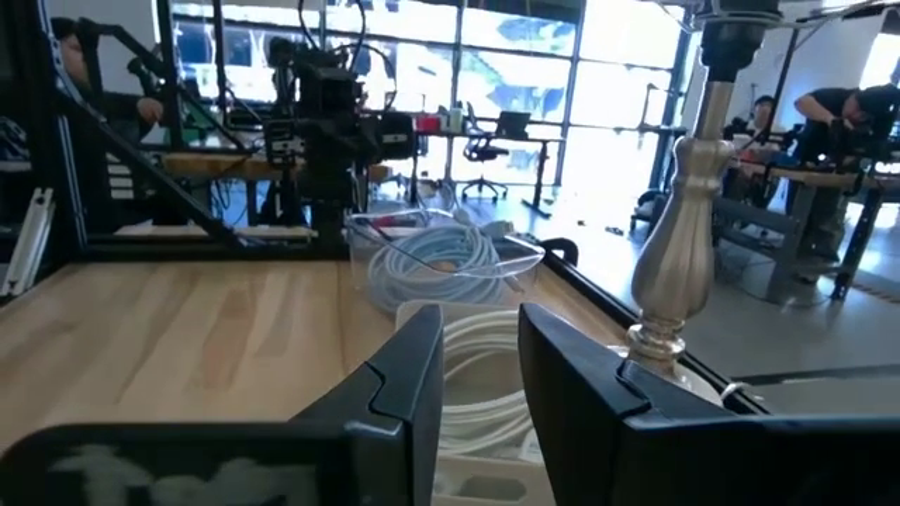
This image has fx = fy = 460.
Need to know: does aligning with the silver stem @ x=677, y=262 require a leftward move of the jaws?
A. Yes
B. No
B
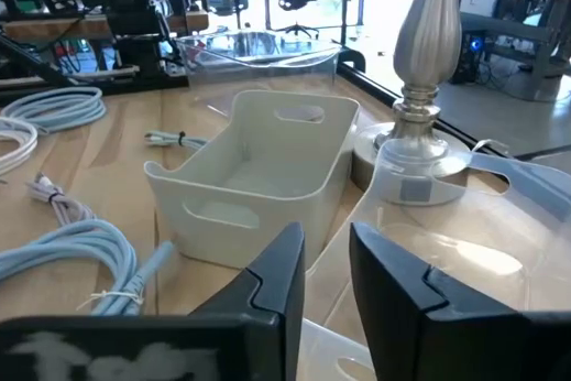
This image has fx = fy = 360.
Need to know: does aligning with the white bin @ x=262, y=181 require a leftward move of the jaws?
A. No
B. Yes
B
